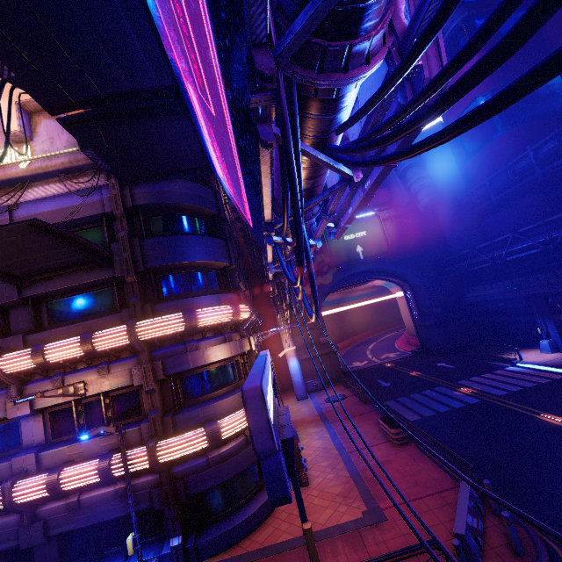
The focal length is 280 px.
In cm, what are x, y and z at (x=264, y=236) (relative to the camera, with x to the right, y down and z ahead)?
(-51, -141, 891)

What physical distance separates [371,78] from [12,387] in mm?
16125

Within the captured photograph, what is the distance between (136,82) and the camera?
8172mm

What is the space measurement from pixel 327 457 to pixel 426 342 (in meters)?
26.2

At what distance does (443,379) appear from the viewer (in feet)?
80.8

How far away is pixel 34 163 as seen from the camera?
11898 mm

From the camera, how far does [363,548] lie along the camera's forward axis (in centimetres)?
947

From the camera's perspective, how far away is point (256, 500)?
40.5ft

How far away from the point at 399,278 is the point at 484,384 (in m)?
18.1

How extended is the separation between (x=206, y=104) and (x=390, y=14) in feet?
12.9

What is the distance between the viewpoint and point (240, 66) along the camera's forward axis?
3.29 metres

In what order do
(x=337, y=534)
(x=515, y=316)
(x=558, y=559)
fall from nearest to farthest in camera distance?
(x=558, y=559)
(x=337, y=534)
(x=515, y=316)

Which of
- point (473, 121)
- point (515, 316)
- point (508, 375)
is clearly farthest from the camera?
point (515, 316)

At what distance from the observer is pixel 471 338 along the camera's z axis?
110 ft

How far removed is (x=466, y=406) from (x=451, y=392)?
3.09 m

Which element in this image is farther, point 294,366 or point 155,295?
point 294,366

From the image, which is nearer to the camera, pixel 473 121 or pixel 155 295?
pixel 473 121

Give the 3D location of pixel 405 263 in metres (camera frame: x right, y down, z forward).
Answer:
(15.59, -2.15, 35.25)

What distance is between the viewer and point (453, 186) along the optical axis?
34.6 m

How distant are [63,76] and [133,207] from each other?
5.74 metres

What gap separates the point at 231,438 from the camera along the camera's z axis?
39.1 ft

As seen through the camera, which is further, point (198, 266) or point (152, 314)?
point (198, 266)

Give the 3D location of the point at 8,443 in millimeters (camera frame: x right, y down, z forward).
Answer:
(-11424, 6825, 11773)
